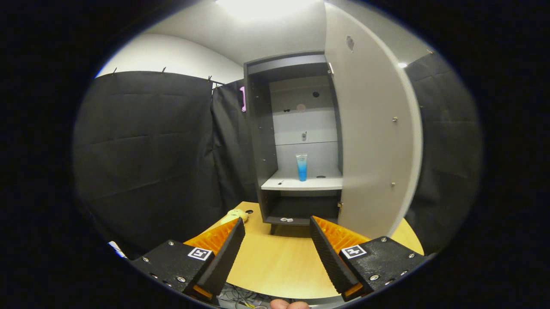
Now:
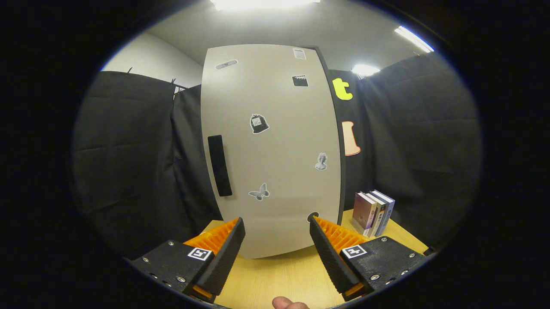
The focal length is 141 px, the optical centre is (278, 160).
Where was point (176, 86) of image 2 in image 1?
[213, 83]
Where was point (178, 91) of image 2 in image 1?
[215, 87]
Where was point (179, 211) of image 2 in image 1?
[214, 192]
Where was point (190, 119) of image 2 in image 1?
[230, 112]
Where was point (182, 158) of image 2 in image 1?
[222, 145]
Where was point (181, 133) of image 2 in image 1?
[221, 124]
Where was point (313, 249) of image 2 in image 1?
hidden
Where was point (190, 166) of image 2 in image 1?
[229, 153]
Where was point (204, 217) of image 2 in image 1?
[235, 200]
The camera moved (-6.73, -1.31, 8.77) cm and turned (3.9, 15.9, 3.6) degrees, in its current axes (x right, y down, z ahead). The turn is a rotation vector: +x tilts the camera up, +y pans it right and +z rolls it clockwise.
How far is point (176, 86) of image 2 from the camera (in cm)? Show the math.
In image 1: (213, 83)
Lens distortion: too large to triangulate
Depth by eye ≈ 93.2 cm
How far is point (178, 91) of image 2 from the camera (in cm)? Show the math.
In image 1: (215, 87)
Lens distortion: too large to triangulate
Depth by eye ≈ 95.2 cm
